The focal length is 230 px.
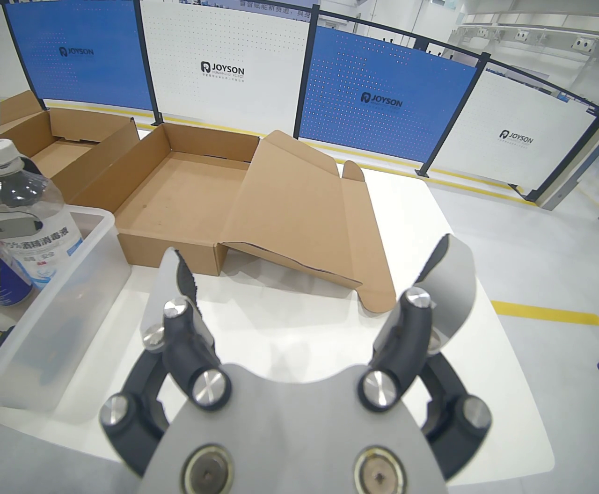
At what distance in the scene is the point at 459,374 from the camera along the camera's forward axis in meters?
0.271

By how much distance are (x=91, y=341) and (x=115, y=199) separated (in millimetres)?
232

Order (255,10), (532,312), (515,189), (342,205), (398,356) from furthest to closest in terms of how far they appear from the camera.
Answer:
1. (515,189)
2. (255,10)
3. (532,312)
4. (342,205)
5. (398,356)

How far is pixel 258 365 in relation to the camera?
0.249m

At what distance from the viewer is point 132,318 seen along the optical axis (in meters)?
0.259

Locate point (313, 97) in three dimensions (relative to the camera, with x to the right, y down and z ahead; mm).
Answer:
(147, -1346, 2101)

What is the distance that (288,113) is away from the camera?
2.228m

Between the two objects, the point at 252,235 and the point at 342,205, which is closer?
the point at 252,235

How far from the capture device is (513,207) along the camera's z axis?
223.9 centimetres

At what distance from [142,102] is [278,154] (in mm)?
2718

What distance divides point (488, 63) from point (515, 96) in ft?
1.353

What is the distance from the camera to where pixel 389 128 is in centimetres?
222.9

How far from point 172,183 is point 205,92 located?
2274mm

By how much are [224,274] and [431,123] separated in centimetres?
258.8

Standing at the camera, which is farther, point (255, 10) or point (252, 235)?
point (255, 10)

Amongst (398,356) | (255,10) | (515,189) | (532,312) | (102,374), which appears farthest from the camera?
(515,189)

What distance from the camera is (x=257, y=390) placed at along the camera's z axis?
0.056 metres

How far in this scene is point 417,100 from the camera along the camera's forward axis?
6.600 ft

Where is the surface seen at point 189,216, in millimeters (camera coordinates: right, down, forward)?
(-187, -38, 382)

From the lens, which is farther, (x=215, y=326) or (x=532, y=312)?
(x=532, y=312)

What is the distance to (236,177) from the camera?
0.475 m

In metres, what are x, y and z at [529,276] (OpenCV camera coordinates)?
(1.727, 0.283, 1.570)

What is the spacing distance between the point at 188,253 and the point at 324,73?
89.48 inches
